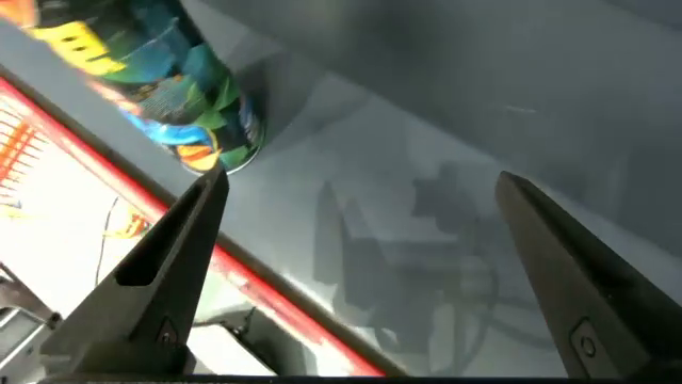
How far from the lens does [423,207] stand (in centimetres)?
22.9

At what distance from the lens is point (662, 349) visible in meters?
0.062

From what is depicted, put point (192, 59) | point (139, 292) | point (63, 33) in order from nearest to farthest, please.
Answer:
point (139, 292) < point (63, 33) < point (192, 59)

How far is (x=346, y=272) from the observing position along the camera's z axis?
0.220 metres

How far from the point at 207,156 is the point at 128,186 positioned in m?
0.081

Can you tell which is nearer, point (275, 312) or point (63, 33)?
point (63, 33)

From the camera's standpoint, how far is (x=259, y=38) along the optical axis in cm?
28.5

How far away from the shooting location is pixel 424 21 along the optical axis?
0.897ft

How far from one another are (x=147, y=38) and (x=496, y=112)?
0.217 metres

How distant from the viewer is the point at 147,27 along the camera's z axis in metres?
0.139

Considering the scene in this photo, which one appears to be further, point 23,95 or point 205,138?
point 23,95

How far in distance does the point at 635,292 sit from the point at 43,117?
375mm

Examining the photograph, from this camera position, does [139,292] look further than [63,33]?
No

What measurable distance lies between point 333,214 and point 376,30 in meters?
0.154

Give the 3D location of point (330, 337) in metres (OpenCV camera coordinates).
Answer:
(-0.006, 0.087, 0.207)

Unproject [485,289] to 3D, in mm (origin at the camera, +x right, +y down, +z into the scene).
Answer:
(87, 59, 209)

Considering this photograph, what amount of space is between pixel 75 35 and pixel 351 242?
17.0cm

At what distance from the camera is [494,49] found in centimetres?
26.1

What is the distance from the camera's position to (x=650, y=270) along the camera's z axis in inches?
8.13

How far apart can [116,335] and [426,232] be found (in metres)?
0.187

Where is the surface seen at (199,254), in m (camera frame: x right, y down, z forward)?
(-0.039, 0.017, 0.097)

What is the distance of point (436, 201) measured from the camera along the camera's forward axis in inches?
9.06

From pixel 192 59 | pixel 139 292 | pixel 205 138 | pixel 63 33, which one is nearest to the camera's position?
pixel 139 292
